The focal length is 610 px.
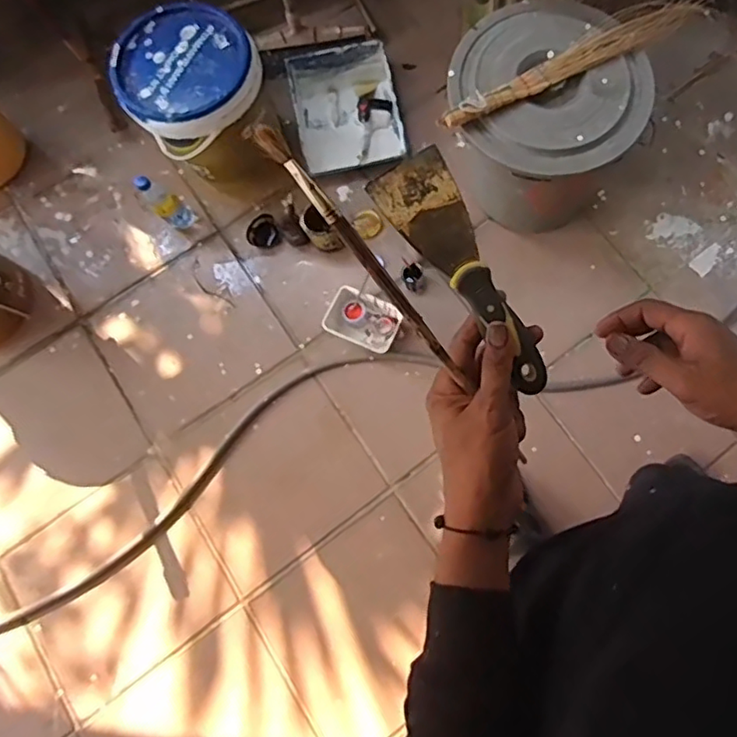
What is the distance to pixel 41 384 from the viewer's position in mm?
1563

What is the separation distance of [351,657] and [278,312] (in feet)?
2.549

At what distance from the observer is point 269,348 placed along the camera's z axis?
59.72 inches

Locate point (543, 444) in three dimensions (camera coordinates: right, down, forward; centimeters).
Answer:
(40.3, 16.8, 136.9)

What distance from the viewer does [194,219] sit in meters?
1.570

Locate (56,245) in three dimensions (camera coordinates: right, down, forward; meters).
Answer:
(-0.763, -0.320, 1.615)

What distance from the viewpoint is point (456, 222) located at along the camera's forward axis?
43.6 cm

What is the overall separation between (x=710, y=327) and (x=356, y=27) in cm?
146.4

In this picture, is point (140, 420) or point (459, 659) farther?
point (140, 420)

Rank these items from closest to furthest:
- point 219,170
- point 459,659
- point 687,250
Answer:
point 459,659
point 687,250
point 219,170

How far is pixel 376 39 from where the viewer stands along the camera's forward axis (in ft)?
5.119

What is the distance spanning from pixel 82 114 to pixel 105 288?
1.434 ft

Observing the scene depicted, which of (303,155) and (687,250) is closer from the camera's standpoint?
(687,250)

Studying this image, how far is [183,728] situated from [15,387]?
833 mm

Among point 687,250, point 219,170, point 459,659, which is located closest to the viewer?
point 459,659

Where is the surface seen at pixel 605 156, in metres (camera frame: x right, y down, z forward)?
(0.460, -0.412, 1.085)

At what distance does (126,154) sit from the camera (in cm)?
155.2

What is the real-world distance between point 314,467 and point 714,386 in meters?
1.135

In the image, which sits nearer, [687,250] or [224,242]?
[687,250]

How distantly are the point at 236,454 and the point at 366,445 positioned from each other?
29.5cm

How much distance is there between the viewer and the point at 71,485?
5.018ft

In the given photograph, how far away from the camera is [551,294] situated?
55.87 inches

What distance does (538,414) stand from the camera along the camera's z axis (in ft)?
4.515
